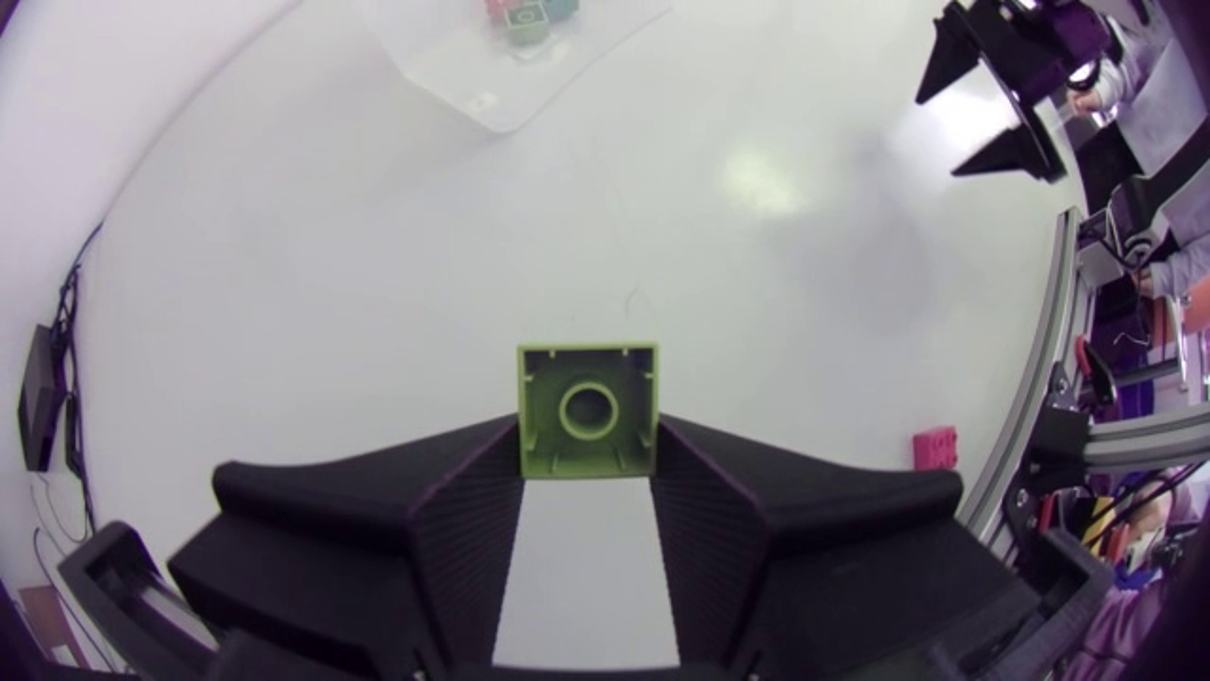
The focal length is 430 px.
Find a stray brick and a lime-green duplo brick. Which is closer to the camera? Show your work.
Stray brick: pixel (934, 449), depth ≈ 21.9 cm
Lime-green duplo brick: pixel (588, 409), depth ≈ 10.2 cm
Comparison: 10.2 < 21.9
Closer to the camera: lime-green duplo brick
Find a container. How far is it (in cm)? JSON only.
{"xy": [464, 76], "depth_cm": 30.2}
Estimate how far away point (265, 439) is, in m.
0.233
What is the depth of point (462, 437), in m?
0.077
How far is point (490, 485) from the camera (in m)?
0.073
